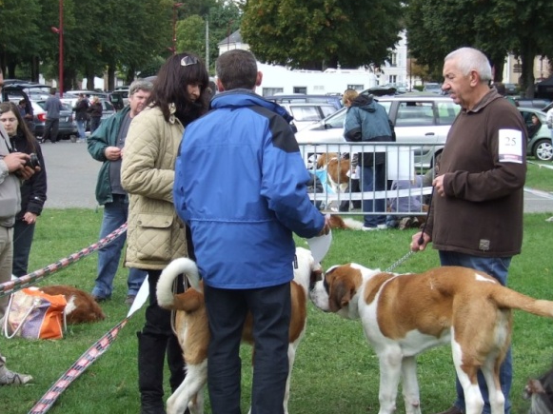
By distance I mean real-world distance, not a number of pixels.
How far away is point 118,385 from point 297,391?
4.02 feet

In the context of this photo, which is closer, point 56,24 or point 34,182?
point 34,182

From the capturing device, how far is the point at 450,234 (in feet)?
17.6

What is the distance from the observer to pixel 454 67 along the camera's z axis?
5.16m

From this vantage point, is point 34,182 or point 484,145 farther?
point 34,182

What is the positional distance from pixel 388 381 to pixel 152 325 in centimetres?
142

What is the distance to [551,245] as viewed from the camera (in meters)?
12.4

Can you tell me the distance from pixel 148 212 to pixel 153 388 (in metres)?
1.05

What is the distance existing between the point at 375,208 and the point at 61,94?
36276 mm

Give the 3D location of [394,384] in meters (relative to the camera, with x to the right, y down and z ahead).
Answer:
(0.68, 1.03, 5.39)

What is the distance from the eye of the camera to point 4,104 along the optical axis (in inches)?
307

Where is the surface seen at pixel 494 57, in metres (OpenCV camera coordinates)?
(12.24, -8.39, 52.50)

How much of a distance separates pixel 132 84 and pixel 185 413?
131 inches

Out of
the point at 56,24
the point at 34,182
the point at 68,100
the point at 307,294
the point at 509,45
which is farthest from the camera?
the point at 56,24

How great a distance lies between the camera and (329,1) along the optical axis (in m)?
60.8

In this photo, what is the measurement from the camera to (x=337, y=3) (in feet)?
204

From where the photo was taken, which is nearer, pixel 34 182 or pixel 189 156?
pixel 189 156

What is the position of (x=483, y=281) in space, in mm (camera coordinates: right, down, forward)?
(1101, 396, 4961)

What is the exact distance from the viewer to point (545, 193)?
13017 mm

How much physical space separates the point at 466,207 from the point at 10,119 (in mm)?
4183

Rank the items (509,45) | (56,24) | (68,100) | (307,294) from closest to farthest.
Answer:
(307,294), (68,100), (509,45), (56,24)

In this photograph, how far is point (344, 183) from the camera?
1420 centimetres

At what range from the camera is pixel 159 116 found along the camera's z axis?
5480mm
